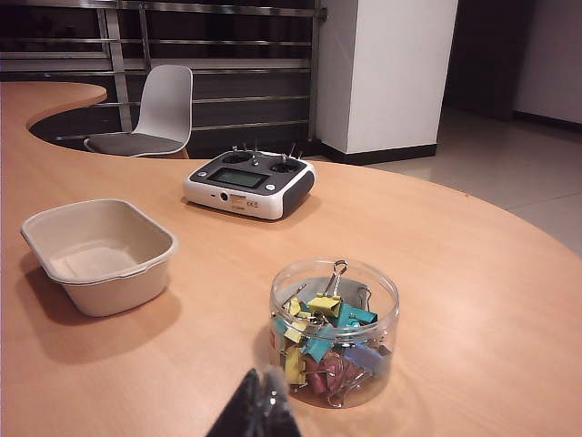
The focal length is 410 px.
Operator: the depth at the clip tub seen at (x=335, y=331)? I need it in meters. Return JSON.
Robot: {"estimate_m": 0.277}
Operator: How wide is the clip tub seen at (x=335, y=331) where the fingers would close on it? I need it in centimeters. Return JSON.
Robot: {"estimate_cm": 9.1}
